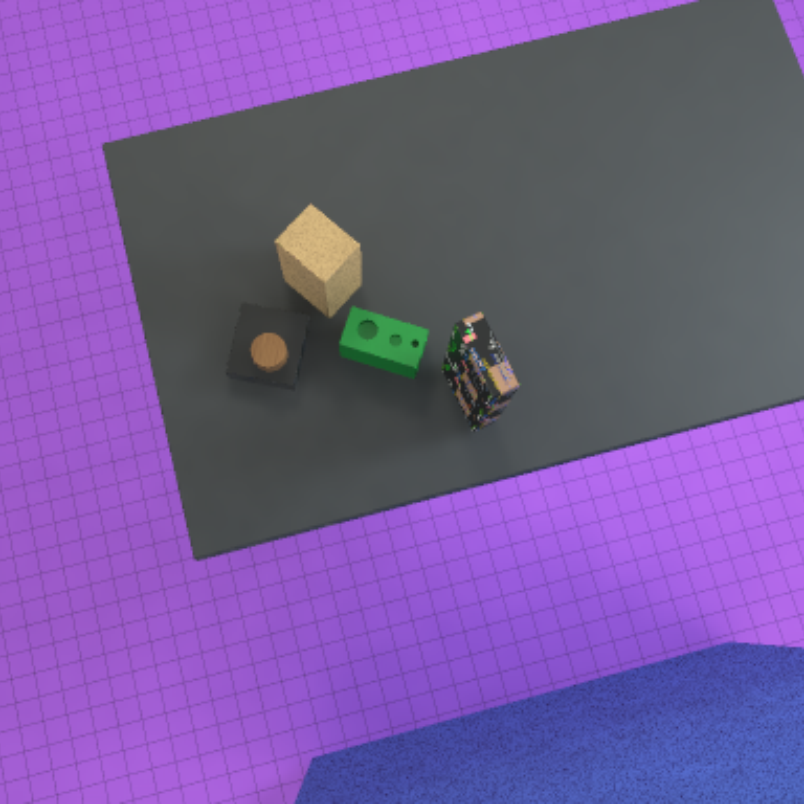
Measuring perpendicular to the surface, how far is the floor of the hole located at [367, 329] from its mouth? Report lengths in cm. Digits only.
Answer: 0.9
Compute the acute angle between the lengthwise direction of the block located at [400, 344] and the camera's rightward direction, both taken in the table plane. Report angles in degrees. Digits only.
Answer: 17
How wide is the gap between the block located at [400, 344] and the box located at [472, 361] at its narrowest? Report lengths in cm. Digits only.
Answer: 2.5
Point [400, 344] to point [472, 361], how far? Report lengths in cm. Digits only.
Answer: 14.1
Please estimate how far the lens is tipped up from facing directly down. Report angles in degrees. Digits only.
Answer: 13
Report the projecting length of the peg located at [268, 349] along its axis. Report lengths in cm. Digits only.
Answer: 1.9
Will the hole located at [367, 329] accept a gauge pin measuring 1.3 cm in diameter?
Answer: Yep
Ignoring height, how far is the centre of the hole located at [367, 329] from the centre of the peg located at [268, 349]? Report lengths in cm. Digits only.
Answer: 10.8
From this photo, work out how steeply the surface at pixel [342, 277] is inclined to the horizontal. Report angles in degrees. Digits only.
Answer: 89
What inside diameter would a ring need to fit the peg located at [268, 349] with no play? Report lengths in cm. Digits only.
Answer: 3.8
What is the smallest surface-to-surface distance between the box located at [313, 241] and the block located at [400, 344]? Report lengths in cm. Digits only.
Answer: 2.0
